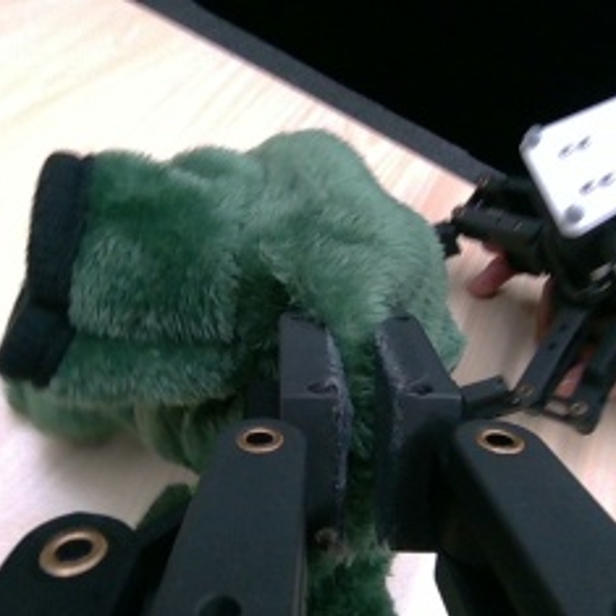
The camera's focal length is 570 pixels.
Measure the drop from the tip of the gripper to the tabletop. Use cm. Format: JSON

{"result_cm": 14}

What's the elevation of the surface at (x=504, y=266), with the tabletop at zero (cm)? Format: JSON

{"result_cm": 3}

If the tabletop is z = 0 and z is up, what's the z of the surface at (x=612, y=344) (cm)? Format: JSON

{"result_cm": 7}

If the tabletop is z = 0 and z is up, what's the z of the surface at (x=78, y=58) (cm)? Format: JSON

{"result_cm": 0}

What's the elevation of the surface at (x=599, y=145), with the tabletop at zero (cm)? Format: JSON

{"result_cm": 13}

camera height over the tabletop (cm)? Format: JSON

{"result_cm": 23}

